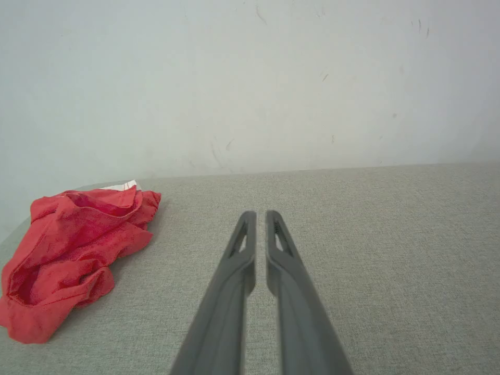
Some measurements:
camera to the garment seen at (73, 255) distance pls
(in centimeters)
It's 24.5 cm away.
